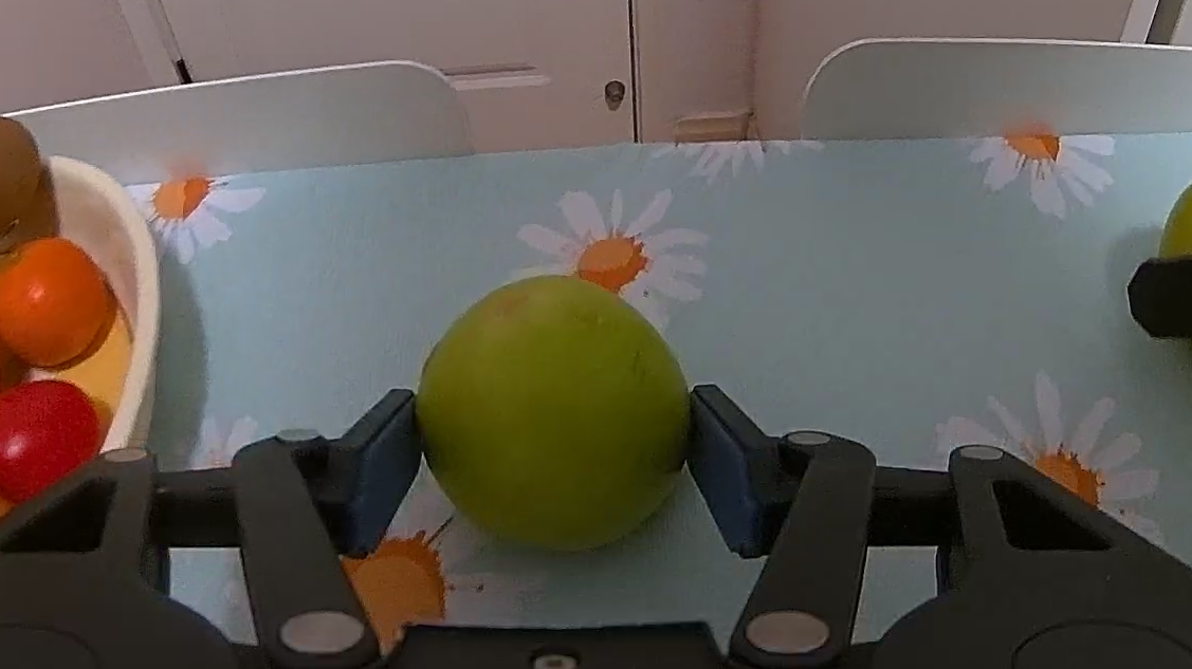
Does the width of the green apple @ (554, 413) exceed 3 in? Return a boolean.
False
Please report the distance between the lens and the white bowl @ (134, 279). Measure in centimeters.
Around 18.3 cm
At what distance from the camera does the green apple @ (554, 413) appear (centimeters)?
Around 12.7 cm
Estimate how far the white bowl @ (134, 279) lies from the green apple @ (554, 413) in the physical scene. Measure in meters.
Around 0.124 m
